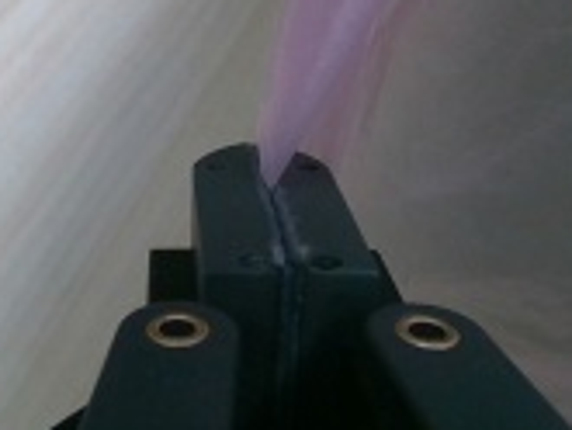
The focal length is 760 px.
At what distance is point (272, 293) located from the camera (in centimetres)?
8.5

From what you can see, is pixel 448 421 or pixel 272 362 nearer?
pixel 448 421

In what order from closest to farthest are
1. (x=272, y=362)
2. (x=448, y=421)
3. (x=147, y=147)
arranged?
(x=448, y=421), (x=272, y=362), (x=147, y=147)

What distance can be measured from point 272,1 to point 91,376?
152mm

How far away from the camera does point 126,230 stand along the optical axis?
0.779 feet

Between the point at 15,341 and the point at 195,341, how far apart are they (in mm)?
164

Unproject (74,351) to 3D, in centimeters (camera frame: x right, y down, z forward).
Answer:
(-6.3, 4.1, 22.0)

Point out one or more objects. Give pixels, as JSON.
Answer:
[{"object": "pink bag", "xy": [355, 1]}]

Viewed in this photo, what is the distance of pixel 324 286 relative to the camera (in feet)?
0.279

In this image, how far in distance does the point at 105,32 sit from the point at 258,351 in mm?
207

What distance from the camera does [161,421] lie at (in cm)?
6.2

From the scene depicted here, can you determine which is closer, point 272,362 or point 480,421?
point 480,421

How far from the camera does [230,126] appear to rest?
0.849 feet

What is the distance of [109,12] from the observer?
0.881 ft

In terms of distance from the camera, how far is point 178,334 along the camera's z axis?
0.076 metres

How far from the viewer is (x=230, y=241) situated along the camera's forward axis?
0.091 meters

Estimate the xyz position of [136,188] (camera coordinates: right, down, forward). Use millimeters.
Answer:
(-49, -9, 244)
